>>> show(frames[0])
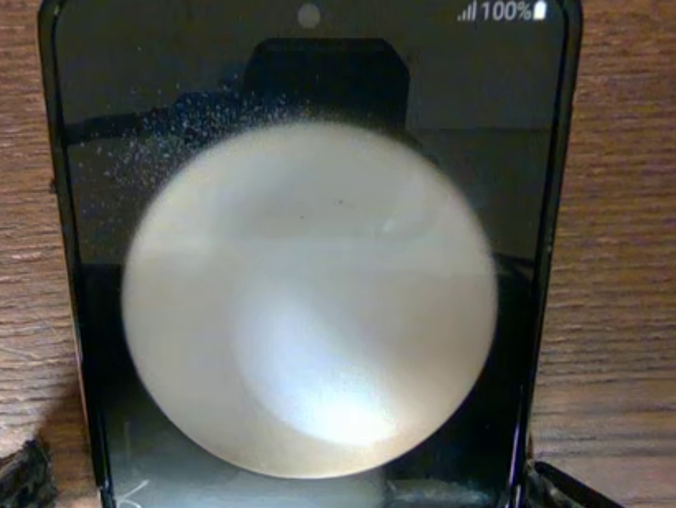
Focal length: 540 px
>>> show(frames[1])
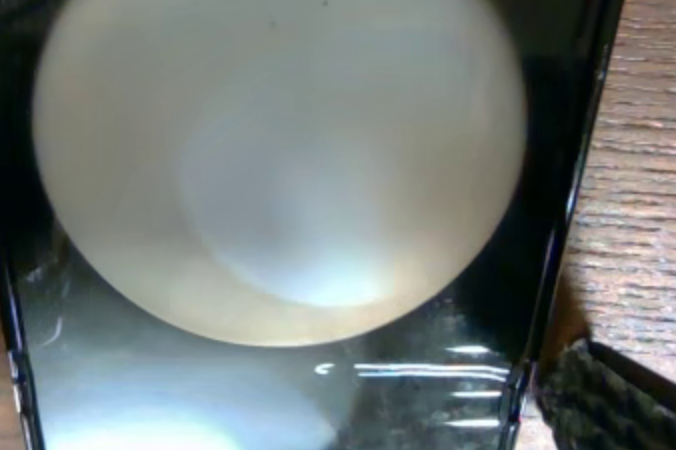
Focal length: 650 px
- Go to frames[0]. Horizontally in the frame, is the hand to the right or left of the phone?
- right
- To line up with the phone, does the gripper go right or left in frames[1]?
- left
